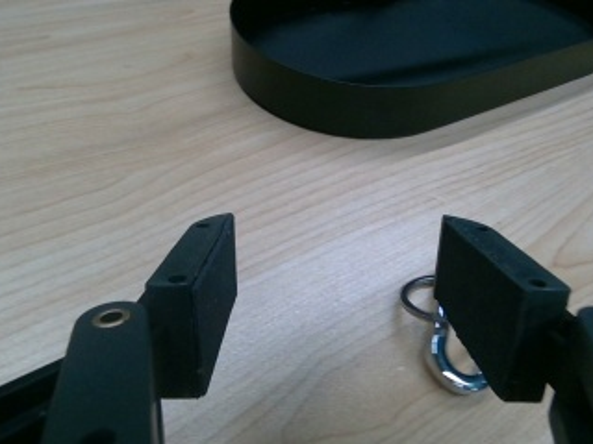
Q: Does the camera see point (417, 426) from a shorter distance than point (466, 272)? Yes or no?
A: No.
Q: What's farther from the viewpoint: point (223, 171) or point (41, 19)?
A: Point (41, 19).
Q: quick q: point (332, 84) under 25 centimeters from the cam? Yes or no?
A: Yes.
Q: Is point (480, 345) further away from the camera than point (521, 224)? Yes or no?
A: No.
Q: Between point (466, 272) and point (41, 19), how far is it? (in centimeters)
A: 32.2 centimeters.
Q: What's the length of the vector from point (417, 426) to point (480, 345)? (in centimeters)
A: 5.5 centimeters.
